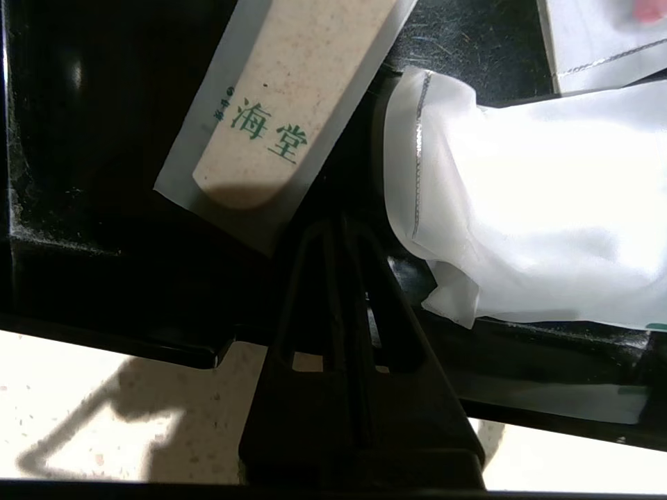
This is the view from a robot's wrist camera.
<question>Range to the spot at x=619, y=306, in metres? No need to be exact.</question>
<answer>Approximately 0.12 metres.</answer>
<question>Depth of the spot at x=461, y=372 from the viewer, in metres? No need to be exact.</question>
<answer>Approximately 0.11 metres.</answer>
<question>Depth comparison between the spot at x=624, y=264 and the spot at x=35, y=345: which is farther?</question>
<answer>The spot at x=35, y=345.</answer>
